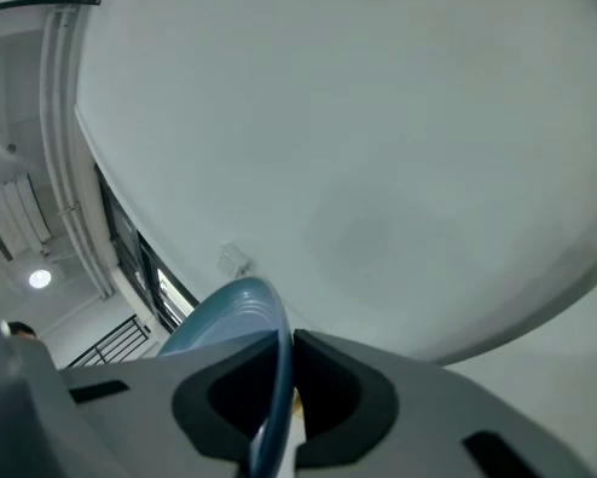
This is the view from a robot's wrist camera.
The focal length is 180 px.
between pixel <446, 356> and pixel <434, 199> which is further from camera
pixel <446, 356>
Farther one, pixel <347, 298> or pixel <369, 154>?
pixel <347, 298>
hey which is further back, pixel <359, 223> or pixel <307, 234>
pixel <307, 234>
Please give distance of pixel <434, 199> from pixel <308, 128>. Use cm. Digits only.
23.7
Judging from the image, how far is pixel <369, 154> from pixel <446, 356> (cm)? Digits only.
45.0
